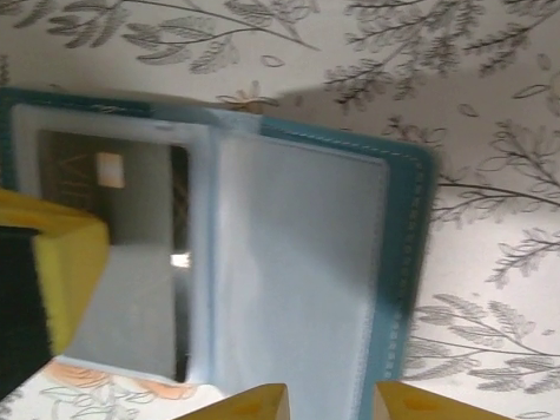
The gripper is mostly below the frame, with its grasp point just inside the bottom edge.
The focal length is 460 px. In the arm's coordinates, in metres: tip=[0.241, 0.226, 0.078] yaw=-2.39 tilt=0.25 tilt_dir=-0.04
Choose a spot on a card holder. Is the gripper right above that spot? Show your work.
Card holder: pixel (294, 268)
Spot straight below the gripper: (355, 311)
Error right in the image ≈ -0.020 m
Error up in the image ≈ 0.011 m
Image right, in the arm's axes = (cos(yaw), sin(yaw)) = (cos(-2.39), sin(-2.39)) = (-0.731, -0.683)
Image up, in the arm's axes = (-sin(yaw), cos(yaw)) = (0.683, -0.731)
Move = error right × image right + error up × image up = -0.020 × (-0.731, -0.683) + 0.011 × (0.683, -0.731) = (0.022, 0.006) m
New position = tip + move = (0.241, 0.226) + (0.022, 0.006) = (0.263, 0.232) m
Length of the move = √(0.022² + 0.006²) = 0.023 m
Lined up (within 0.02 m)? 0.023 ≥ 0.02, so no
